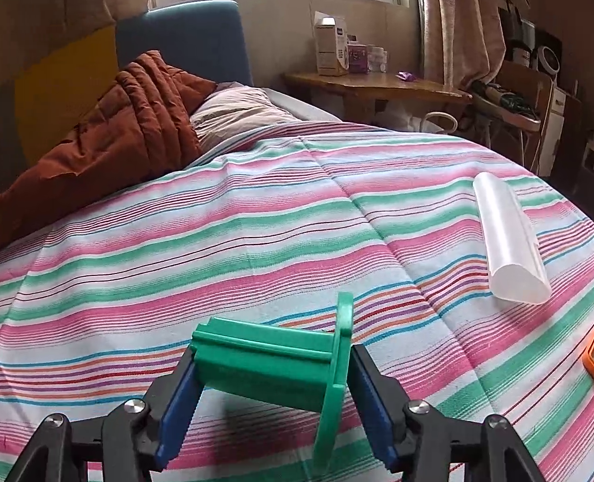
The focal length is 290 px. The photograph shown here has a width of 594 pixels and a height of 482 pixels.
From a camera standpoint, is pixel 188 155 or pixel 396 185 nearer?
pixel 396 185

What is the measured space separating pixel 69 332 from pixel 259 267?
0.476 ft

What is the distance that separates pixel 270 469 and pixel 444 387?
0.299 ft

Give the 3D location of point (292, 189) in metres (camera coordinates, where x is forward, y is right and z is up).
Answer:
(0.273, -0.004, 0.049)

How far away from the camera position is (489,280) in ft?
0.536

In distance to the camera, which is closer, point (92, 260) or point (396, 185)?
point (92, 260)

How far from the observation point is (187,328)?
0.153m

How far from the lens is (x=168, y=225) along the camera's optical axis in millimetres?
238

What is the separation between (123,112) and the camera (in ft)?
1.083

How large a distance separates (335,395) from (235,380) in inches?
1.52

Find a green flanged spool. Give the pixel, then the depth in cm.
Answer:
(282, 367), 9.2 cm

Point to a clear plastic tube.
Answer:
(506, 245)

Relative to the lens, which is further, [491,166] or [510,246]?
[491,166]

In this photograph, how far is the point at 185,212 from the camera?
253 millimetres

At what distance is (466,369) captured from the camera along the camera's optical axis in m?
0.122

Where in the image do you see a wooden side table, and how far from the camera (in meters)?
(376,85), 0.703 meters

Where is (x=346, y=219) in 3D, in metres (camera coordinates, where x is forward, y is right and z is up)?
(0.232, 0.040, 0.018)

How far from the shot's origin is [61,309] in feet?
0.533

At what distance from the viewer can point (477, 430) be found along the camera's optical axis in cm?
6.2

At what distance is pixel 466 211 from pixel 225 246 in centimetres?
21.4
